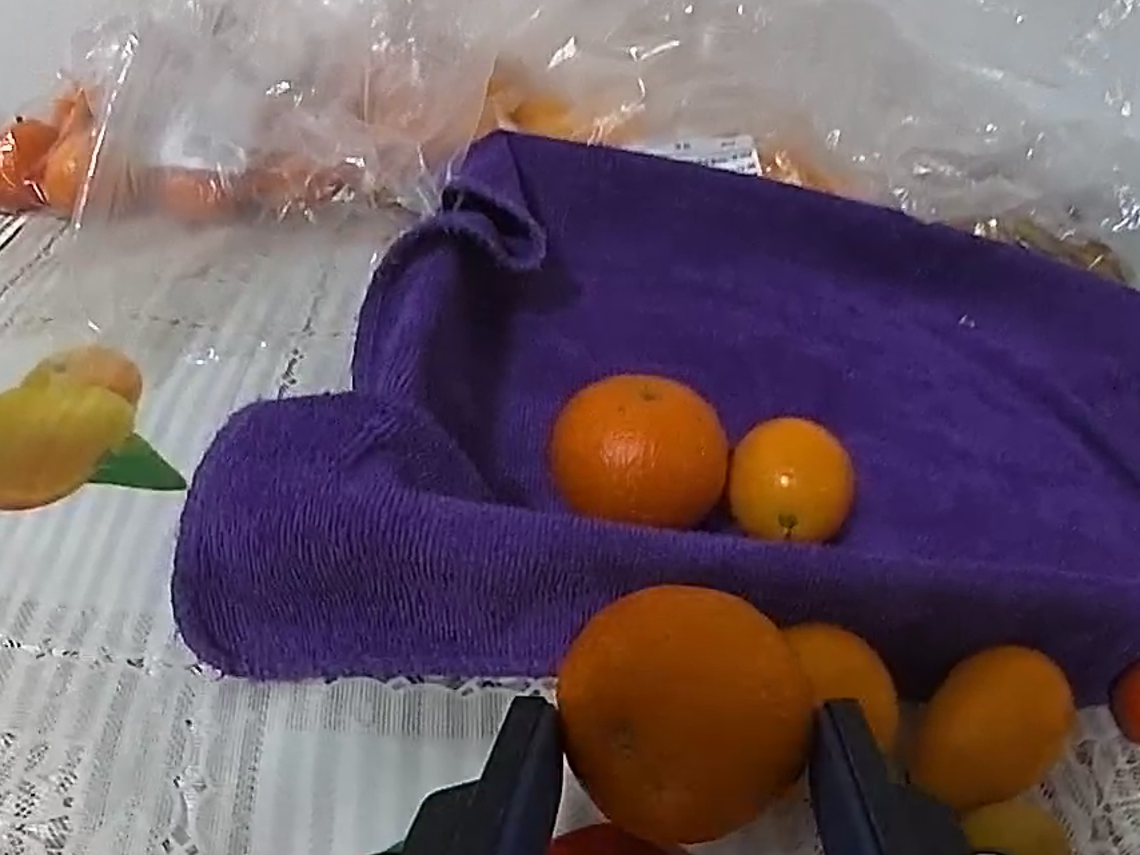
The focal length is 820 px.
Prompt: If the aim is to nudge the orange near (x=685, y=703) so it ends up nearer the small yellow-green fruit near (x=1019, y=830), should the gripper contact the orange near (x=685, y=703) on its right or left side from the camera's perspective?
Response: left

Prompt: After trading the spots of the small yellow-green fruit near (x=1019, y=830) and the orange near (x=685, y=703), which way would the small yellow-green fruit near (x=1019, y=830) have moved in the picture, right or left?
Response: left

